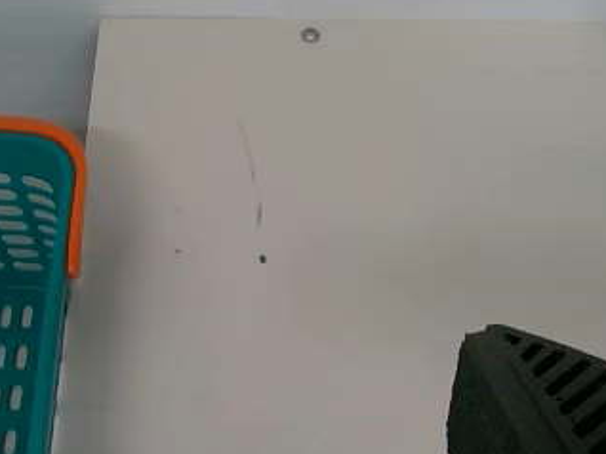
Which one is more distant from the lens: point (52, 4) or point (511, 302)? Answer: Point (52, 4).
Can you tell me which is farther away, point (279, 262) or point (557, 12)? Answer: Point (557, 12).
Give the 3D distance separating point (517, 245) and point (279, 262). Round it. Answer: ~16 cm.
Q: distance between point (412, 185) and point (399, 317)? Round it. Answer: ~10 cm.
What is the depth value of point (399, 317)? Round it. Answer: ~49 cm.
